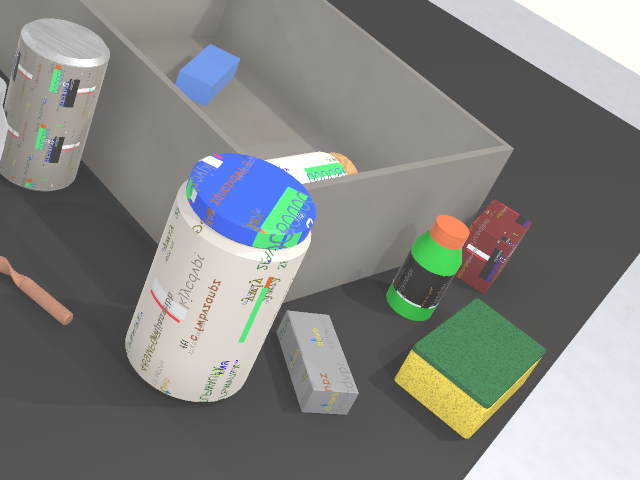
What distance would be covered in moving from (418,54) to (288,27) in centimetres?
33.7

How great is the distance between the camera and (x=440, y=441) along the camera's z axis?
70.3 centimetres

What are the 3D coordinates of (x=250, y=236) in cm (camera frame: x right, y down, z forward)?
(-4.1, -0.2, 56.0)

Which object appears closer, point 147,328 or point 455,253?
point 147,328

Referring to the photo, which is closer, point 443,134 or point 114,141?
point 114,141

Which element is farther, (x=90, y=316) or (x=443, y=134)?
(x=443, y=134)

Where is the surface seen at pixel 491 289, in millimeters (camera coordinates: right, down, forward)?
(161, 47, 899)

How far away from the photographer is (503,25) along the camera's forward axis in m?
4.811

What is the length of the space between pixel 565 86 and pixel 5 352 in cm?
105.1

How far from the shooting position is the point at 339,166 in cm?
82.6

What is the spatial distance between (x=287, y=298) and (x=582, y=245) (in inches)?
16.59

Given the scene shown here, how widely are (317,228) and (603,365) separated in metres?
2.132

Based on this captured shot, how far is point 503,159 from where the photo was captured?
87.0cm

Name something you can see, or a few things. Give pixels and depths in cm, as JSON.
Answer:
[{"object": "box", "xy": [316, 363], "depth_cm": 68.2}, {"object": "bottle", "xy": [428, 269], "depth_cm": 78.2}]

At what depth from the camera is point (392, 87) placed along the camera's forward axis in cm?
94.3

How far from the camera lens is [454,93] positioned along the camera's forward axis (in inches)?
49.26

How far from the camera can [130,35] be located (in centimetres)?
101.8

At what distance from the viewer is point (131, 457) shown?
0.585 meters
